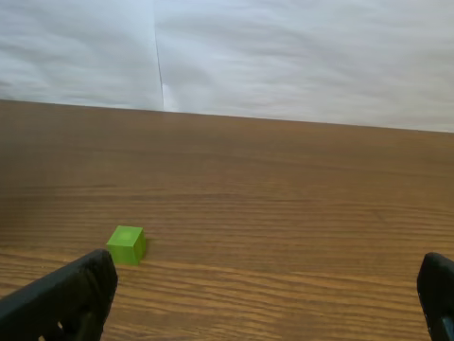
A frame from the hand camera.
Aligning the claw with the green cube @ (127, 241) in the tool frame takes 14 cm to the left and 13 cm down.
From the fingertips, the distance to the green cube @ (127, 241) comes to 25 cm.
